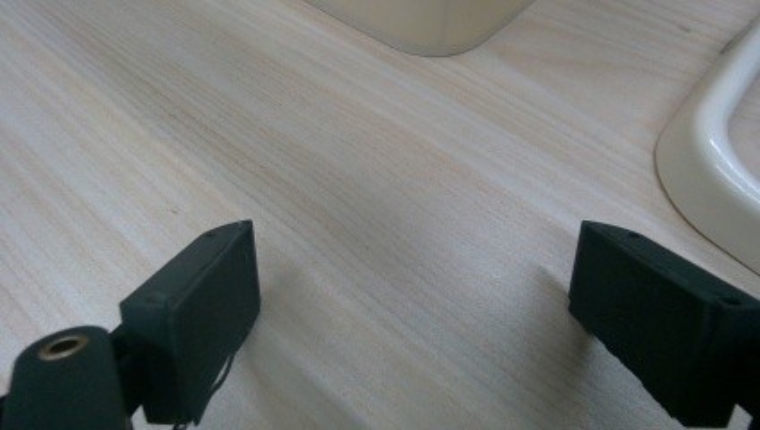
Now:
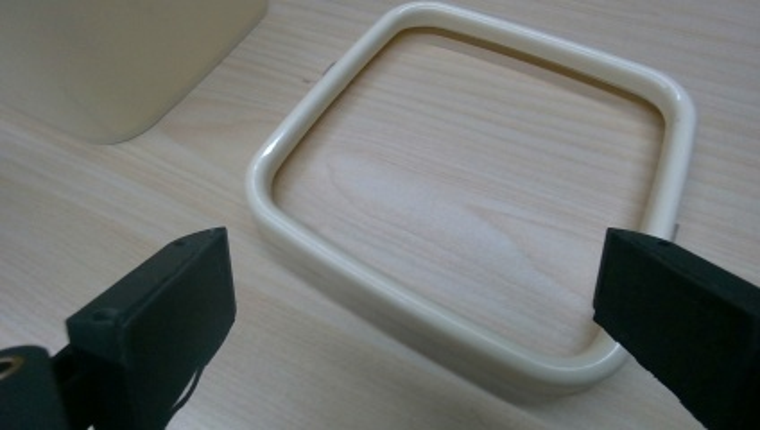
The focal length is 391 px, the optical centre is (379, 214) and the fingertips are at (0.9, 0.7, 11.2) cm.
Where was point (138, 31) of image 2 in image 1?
out of view
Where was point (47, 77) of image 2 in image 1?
out of view
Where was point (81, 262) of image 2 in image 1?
[416, 203]
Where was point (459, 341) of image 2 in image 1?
out of view
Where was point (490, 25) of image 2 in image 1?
out of view
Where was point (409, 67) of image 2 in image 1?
out of view
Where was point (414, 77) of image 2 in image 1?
out of view
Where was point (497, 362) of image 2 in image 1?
out of view
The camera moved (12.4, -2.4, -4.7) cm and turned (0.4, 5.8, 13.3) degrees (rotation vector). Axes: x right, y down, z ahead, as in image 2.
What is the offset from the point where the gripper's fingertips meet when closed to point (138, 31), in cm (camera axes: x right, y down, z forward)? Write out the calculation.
Match in image 1: out of view, so can't triangulate
Depth ≈ 17.3 cm
Right of the camera ≈ -10.8 cm
Down from the camera ≈ -8.2 cm
From the fingertips = (right, down, depth) − fingertips = (-10.8, -8.2, 17.3) − (0.9, 0.7, 11.2) = (-11.7, -8.9, 6.1) cm
Would closing now pinch that exact spot? no
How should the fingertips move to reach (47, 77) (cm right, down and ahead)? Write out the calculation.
Match in image 1: out of view, so can't triangulate
Depth ≈ 16.1 cm
Right of the camera = (x − centre x) × depth / focal length = (47 − 379) × 16.1 / 391 = -13.7 cm
Down from the camera = (y − centre y) × depth / focal length = (77 − 214) × 16.1 / 391 = -5.6 cm
From the fingertips = (right, down, depth) − fingertips = (-13.7, -5.6, 16.1) − (0.9, 0.7, 11.2) = (-14.6, -6.3, 4.9) cm
Would closing now pinch that exact spot? no
